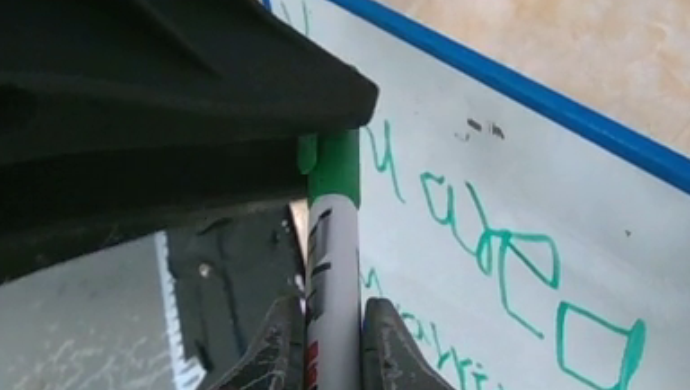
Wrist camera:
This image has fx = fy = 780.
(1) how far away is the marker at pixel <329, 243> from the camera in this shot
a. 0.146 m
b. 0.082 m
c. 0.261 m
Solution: a.
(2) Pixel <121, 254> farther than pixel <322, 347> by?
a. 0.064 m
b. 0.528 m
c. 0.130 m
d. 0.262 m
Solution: b.
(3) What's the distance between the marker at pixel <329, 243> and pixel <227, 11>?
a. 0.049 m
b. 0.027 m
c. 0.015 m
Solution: a.
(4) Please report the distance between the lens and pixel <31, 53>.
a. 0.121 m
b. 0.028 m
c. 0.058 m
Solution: a.
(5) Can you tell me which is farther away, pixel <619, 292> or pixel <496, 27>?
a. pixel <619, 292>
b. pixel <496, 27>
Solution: b.
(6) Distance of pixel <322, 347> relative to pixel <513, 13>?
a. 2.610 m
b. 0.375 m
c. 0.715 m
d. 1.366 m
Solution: b.
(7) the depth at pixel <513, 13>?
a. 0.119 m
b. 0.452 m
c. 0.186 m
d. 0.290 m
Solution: b.
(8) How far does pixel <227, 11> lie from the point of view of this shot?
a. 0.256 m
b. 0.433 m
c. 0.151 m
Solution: c.
